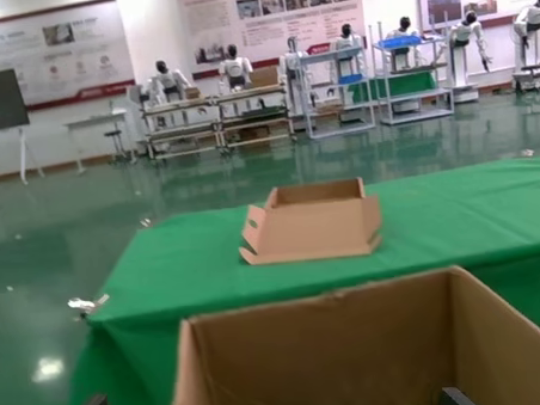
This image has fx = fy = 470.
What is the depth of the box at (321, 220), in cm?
101.9
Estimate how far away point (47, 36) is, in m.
7.379
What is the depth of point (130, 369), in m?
0.866
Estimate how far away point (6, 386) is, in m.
2.026
